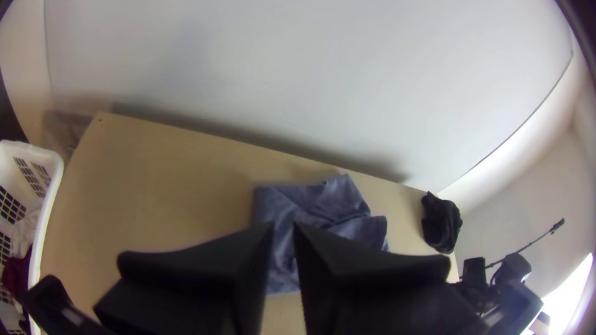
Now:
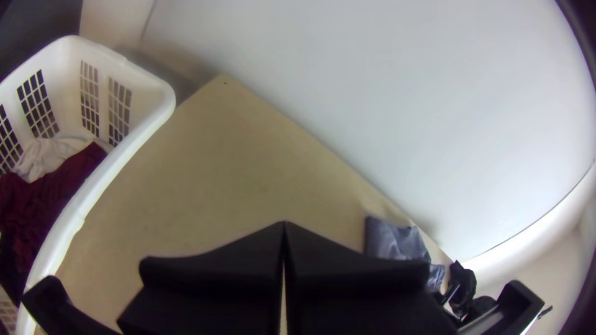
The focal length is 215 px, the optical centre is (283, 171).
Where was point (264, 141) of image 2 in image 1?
[131, 158]
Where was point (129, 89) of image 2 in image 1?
[41, 165]
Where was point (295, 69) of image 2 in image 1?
[155, 71]
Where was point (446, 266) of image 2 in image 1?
[417, 202]
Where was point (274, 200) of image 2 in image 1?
[141, 209]
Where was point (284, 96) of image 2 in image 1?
[161, 97]
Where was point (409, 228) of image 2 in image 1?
[325, 182]
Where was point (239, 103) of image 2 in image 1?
[110, 133]
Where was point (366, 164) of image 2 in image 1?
[271, 125]
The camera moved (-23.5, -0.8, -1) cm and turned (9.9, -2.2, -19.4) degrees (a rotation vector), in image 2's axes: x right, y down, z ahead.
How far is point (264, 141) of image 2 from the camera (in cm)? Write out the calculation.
Same point in image 1: (131, 158)
Lens distortion: too large to triangulate
Depth by eye ~ 36.9 cm
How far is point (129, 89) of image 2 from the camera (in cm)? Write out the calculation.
Same point in image 1: (41, 165)
Lens distortion: too large to triangulate
Depth by eye ~ 27.7 cm
